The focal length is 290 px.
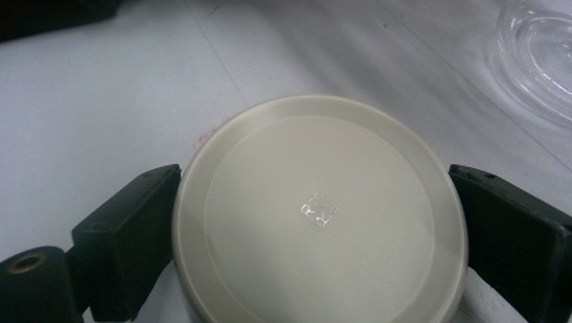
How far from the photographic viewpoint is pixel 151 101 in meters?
0.128

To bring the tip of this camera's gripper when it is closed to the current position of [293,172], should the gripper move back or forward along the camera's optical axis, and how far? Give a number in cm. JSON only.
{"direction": "back", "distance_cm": 3.4}

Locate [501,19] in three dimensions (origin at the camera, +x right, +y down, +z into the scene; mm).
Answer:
(113, -74, 152)

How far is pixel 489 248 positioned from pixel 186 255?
74 mm

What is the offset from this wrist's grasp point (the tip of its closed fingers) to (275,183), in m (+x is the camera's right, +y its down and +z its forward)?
(-0.011, -0.001, -0.036)

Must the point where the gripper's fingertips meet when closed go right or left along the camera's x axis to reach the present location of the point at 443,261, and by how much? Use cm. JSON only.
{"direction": "right", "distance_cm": 2.8}

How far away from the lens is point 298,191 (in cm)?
7.6

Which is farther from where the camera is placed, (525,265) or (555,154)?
(555,154)

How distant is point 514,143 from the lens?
0.115m

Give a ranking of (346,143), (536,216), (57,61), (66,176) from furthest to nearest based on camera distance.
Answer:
(57,61) > (66,176) > (346,143) > (536,216)

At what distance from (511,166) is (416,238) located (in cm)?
7.0

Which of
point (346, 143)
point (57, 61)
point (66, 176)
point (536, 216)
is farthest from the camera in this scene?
point (57, 61)

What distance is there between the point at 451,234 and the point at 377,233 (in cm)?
1.8

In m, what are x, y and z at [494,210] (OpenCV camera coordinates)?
(0.051, 0.012, 0.071)

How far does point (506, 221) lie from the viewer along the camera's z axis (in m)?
0.068

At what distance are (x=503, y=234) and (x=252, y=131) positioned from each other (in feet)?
0.223

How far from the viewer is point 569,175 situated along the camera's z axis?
108 millimetres

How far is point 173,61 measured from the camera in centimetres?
14.0

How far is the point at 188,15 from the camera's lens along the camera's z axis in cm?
15.7

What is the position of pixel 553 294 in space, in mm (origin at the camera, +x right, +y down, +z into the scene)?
(55, 27, 60)

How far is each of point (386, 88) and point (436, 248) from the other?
0.081 meters

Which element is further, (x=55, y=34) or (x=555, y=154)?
(x=55, y=34)

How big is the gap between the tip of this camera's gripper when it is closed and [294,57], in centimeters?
6.3

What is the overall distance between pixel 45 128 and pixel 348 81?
13.2cm

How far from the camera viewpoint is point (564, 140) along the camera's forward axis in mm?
115

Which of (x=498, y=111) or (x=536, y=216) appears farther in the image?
(x=498, y=111)

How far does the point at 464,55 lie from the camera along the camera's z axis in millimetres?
139
